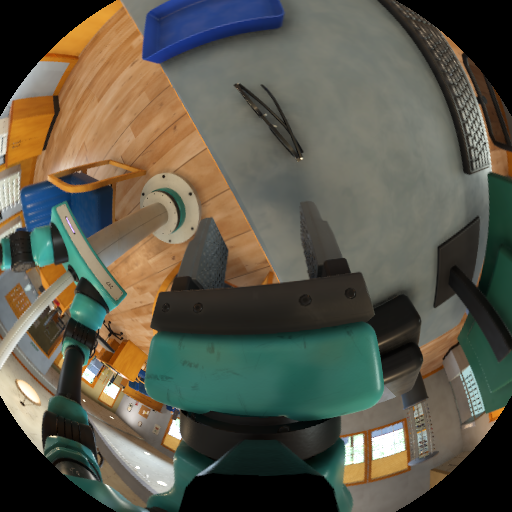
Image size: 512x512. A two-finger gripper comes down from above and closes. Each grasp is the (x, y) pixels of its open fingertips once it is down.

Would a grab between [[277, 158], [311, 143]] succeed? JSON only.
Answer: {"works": false, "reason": "off_balance"}

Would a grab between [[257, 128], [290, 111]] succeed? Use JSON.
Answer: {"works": true}

